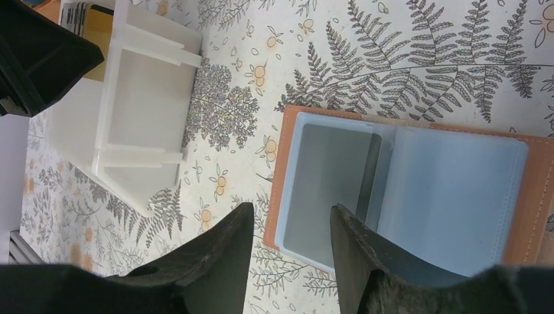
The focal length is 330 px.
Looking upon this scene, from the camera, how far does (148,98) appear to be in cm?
27.2

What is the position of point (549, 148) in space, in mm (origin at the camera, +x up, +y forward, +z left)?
(4, 136, -118)

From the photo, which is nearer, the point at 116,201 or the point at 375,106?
the point at 375,106

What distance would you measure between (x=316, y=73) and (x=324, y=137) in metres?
0.050

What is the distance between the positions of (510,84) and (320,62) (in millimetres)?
114

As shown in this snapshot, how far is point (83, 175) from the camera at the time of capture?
46.5 cm

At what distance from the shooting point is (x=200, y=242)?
96mm

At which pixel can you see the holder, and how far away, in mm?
(539, 191), 137 mm

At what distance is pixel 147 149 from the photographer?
279mm

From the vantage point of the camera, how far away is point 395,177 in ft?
0.582

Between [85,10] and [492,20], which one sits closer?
[492,20]

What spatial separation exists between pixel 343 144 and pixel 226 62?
5.57 inches

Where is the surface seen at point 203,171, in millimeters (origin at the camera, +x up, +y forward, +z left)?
(-13, 301, 66)

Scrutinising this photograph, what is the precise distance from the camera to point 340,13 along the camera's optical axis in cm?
21.9

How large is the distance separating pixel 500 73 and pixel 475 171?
5.3 centimetres

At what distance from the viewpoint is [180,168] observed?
322 mm

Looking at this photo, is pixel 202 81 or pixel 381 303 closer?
pixel 381 303

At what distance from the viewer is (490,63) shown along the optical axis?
16.2cm
